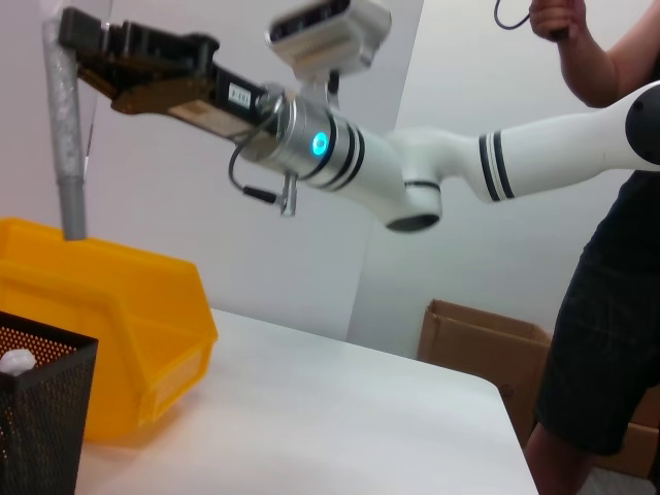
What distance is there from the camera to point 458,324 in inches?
96.08

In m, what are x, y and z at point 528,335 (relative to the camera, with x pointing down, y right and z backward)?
(0.383, 0.919, -2.830)

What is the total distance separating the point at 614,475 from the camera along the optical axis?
2.58 metres

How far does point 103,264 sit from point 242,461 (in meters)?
0.21

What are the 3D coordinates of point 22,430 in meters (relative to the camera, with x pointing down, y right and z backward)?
(0.087, -0.146, -0.307)

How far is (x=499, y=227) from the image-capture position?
2784 millimetres

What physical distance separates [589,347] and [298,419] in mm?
820

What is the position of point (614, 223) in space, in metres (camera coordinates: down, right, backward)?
(-0.050, 0.533, -1.163)

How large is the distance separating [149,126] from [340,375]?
417mm

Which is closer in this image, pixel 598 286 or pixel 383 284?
pixel 598 286

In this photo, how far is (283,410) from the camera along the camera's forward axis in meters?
0.58

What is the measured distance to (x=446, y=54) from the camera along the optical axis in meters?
2.63

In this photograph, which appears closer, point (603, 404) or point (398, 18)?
point (398, 18)

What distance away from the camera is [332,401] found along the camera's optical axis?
62.5cm

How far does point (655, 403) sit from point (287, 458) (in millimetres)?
2494

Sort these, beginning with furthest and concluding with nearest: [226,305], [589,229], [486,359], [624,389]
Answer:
[589,229]
[486,359]
[624,389]
[226,305]

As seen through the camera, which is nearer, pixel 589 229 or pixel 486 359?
pixel 486 359

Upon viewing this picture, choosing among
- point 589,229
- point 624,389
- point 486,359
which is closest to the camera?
point 624,389

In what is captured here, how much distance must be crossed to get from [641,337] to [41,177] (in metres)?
1.01

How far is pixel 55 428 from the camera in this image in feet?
1.10

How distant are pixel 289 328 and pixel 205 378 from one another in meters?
0.26

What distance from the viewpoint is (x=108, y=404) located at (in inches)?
17.32

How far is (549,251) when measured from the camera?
280.3 cm
